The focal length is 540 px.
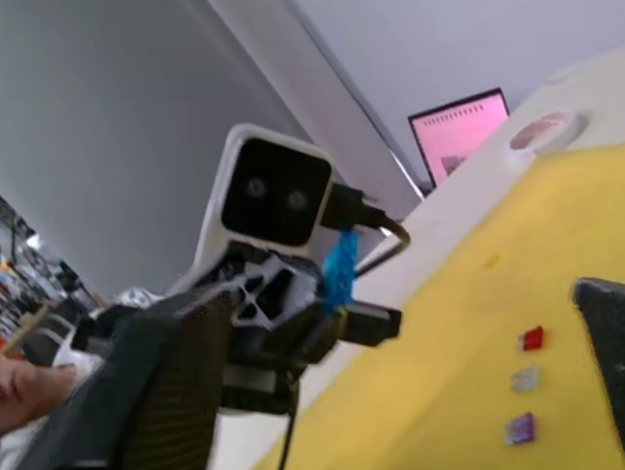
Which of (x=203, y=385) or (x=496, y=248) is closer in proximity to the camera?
(x=203, y=385)

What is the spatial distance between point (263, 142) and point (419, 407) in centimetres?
23.7

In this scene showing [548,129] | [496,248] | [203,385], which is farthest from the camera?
[548,129]

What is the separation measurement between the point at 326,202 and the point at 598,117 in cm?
52.7

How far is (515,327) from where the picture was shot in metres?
0.377

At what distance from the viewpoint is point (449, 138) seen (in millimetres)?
1245

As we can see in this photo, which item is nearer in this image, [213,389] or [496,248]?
[213,389]

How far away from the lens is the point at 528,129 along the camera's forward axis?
70.9 cm

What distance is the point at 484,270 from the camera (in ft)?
1.576

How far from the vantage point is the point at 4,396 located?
94.7 cm

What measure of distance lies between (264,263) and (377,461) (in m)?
0.204

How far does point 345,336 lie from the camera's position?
7.80 inches

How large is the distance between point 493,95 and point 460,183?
0.416 meters

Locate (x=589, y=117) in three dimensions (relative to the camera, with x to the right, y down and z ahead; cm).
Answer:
(34.0, -14.4, 63.8)

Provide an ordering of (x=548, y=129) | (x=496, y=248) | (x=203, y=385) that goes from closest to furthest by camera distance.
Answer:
(x=203, y=385), (x=496, y=248), (x=548, y=129)

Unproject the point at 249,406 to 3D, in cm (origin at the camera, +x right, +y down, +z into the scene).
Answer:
(-2.1, 5.9, 18.8)

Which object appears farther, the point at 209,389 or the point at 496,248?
the point at 496,248

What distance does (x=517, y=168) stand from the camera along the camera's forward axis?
0.637 meters

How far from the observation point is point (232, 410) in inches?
7.47

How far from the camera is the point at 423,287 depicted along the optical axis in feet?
1.738

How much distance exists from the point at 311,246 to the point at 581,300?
143 millimetres

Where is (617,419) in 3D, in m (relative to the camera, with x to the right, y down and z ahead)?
(0.051, 0.031, 0.086)
